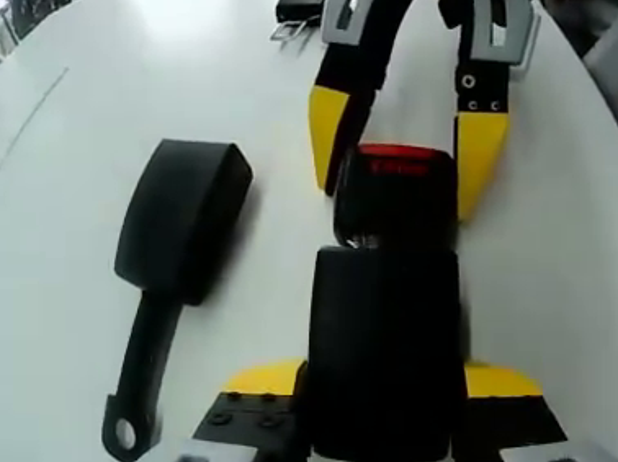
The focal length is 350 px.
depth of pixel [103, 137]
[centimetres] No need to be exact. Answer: 23
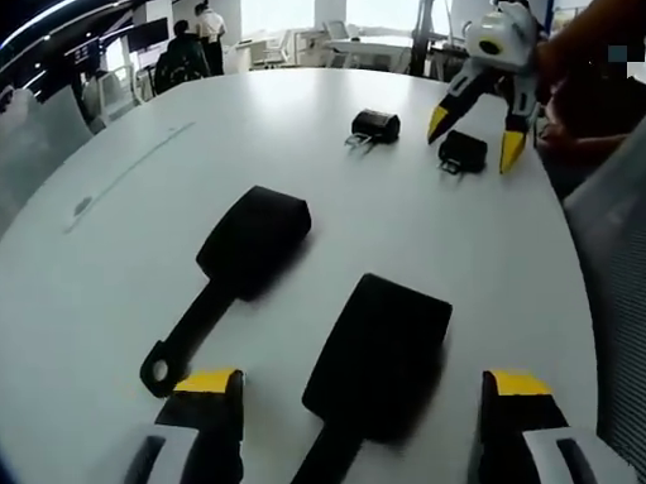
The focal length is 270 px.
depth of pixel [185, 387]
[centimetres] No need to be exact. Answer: 8
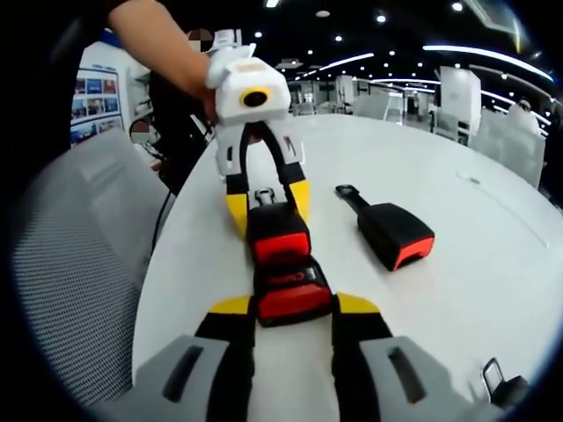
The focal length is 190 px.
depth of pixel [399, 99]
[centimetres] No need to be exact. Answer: 431
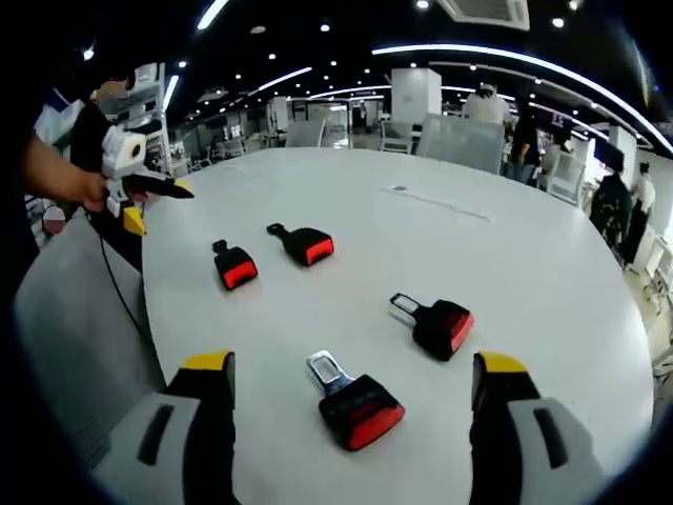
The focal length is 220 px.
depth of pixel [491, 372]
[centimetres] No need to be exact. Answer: 7
